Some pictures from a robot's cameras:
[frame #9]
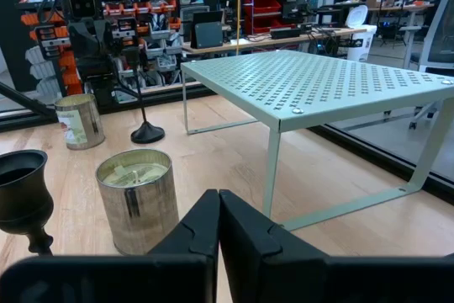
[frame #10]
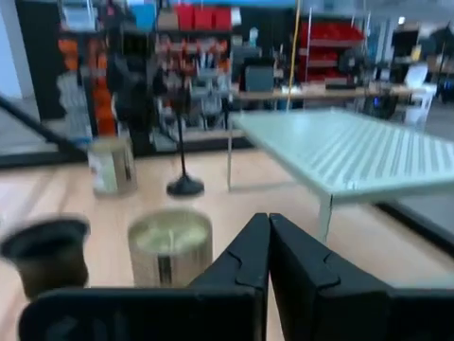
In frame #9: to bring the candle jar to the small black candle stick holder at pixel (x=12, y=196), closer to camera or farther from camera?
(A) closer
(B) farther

(A) closer

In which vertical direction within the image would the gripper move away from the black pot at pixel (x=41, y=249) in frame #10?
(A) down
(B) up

(B) up

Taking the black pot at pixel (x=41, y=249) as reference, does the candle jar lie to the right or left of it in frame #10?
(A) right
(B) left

(A) right

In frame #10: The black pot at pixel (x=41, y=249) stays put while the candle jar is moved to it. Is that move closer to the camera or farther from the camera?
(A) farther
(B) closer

(B) closer

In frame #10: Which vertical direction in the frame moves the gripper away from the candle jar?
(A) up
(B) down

(A) up

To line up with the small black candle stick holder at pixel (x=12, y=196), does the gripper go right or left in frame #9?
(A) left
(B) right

(A) left

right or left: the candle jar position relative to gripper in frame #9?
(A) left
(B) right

(A) left

